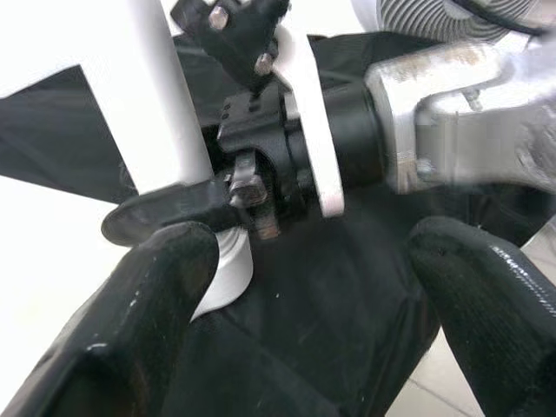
Input: What's the z-distance of pixel (206, 175) from the camera?
Output: 15.1 cm
Input: If you measured straight from pixel (176, 105) to pixel (177, 260) with a ruler, what would you get?
Output: 8.3 cm
Input: Depth of pixel (496, 363) from the viewer?
Output: 6.6 cm
